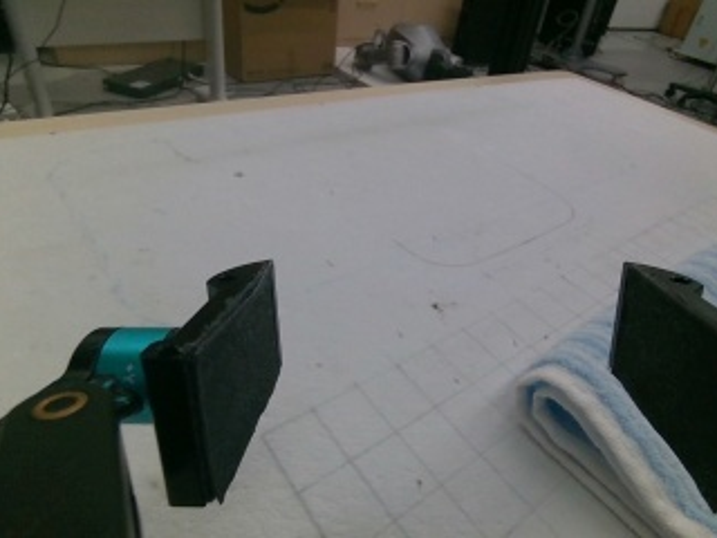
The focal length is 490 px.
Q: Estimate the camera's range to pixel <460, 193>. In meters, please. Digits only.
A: 0.323
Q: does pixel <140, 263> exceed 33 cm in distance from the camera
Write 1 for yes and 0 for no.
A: 0
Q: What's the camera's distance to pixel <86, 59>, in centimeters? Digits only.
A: 212.7
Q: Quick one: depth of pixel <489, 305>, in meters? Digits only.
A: 0.234
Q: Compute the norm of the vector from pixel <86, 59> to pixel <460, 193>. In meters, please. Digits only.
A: 2.321
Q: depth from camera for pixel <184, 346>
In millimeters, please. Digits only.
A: 70
